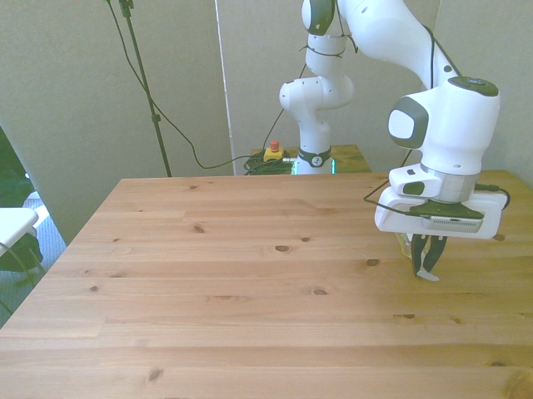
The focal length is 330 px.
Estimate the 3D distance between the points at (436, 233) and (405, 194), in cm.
10.5
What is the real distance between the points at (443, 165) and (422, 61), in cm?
26.4
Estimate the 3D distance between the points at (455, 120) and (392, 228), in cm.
20.1
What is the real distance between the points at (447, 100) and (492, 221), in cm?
22.2
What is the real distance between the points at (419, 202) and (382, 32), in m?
0.331
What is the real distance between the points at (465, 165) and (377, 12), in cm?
33.5
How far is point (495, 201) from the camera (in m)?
0.524
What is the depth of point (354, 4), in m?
0.642
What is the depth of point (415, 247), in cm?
58.8
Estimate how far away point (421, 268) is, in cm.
62.2
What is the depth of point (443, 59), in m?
0.612
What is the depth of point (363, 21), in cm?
62.7
